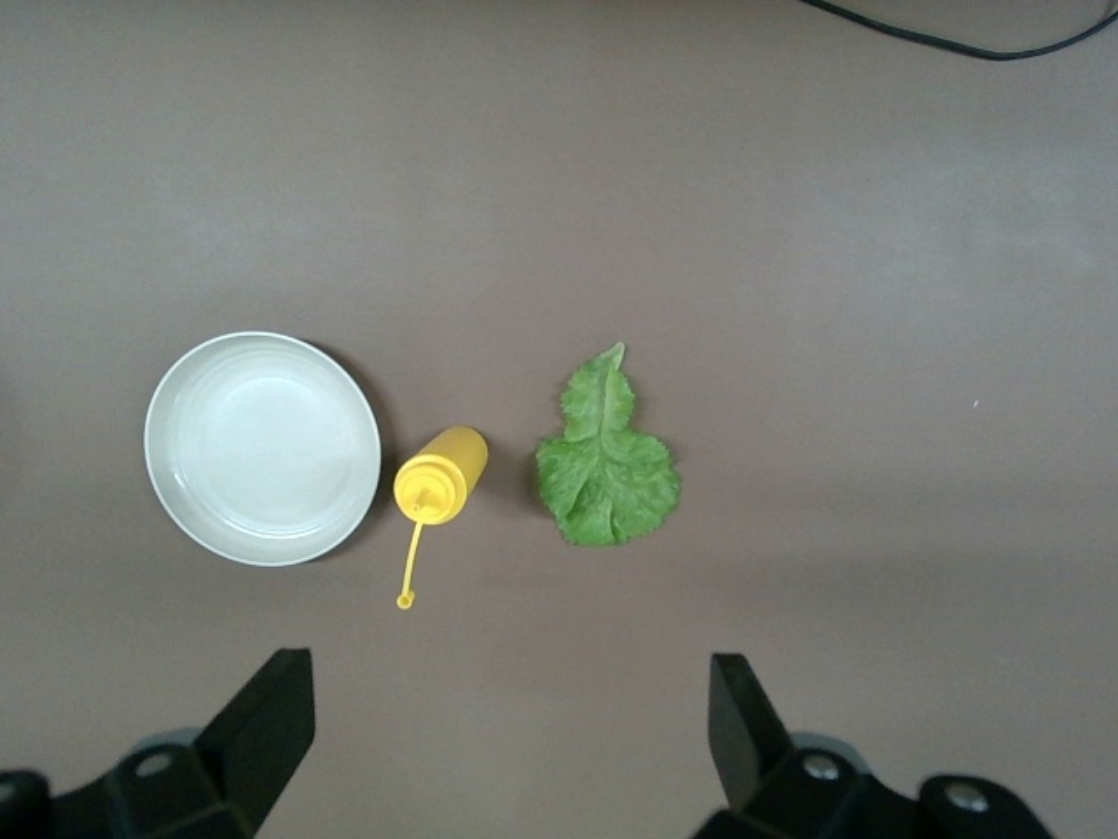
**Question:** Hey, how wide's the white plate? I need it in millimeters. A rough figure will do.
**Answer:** Roughly 197 mm

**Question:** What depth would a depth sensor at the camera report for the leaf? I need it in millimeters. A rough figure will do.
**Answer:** Roughly 565 mm

